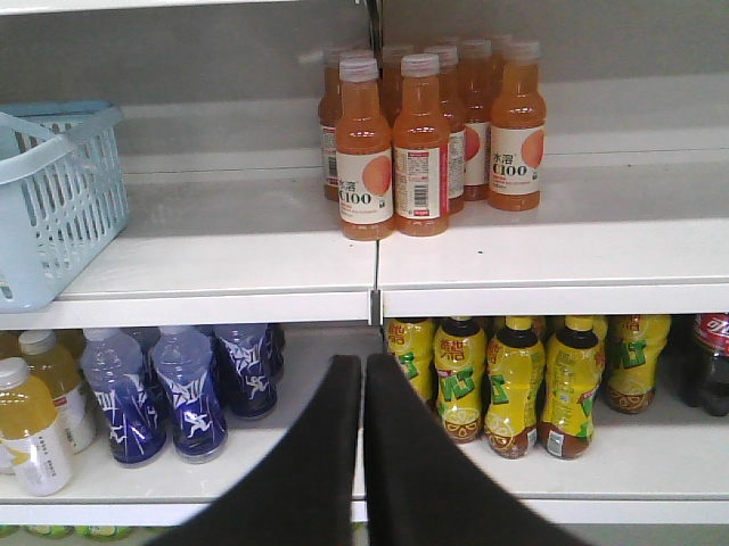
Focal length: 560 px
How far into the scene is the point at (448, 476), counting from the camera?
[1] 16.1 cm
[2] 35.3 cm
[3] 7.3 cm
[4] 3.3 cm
[3]
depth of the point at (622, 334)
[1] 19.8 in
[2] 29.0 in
[2]
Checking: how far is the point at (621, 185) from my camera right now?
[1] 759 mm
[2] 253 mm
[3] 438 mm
[1]
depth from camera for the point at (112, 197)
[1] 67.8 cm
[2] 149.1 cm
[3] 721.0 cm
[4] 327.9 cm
[1]
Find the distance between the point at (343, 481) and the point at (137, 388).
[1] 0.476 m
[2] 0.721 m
[2]
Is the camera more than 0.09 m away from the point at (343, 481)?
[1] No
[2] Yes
[1]
